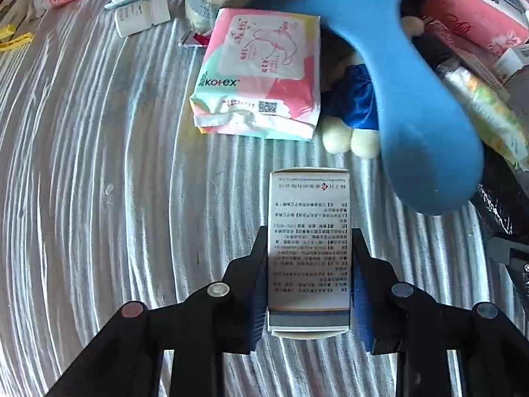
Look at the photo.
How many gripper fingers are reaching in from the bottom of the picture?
There are two gripper fingers.
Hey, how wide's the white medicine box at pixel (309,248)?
3.1 centimetres
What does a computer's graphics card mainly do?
It produces the images that are shown on the screen.
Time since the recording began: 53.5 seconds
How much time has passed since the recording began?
53.5 seconds
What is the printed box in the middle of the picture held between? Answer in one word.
Gripper
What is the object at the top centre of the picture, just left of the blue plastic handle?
It is a pink and white Kotex packet.
